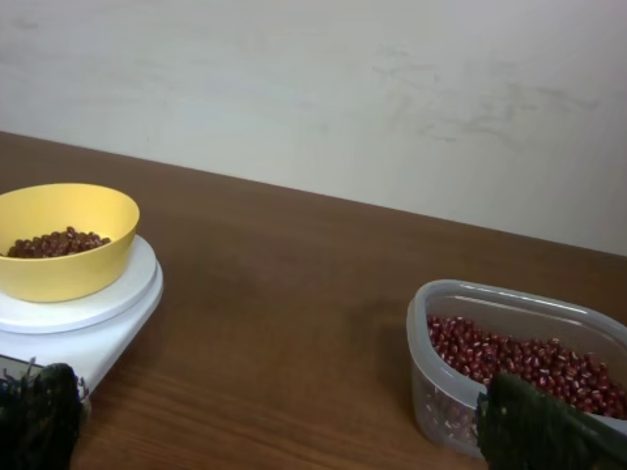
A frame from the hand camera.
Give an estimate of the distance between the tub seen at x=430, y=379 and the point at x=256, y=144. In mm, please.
451 millimetres

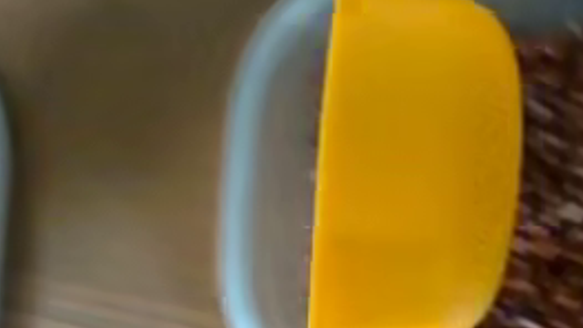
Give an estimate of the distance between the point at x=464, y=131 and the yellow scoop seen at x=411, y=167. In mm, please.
10 millimetres

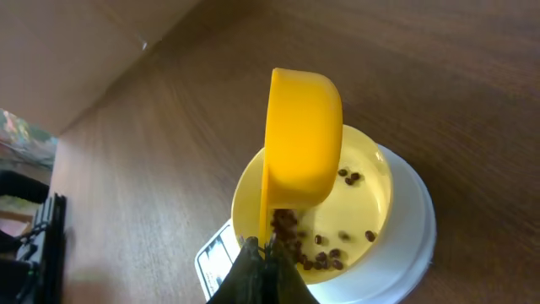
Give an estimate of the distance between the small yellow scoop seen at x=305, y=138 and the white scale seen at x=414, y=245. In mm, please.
138 millimetres

